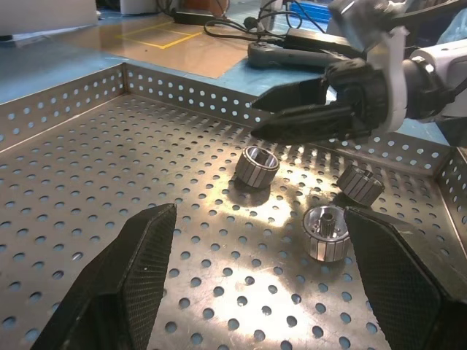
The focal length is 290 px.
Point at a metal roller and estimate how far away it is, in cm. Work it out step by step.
Location: (257, 168)
Endpoints: (239, 160), (274, 174)
Size in the image = √((274 − 239)² + (174 − 160)²) = 38 px
True size ≈ 3.3 cm
Depth = focal length × true size ÷ size in the image = 290 × 3.3 ÷ 38 = 25.2 cm
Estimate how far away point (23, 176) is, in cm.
22.9
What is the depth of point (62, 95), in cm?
28.5
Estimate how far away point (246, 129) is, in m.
0.339
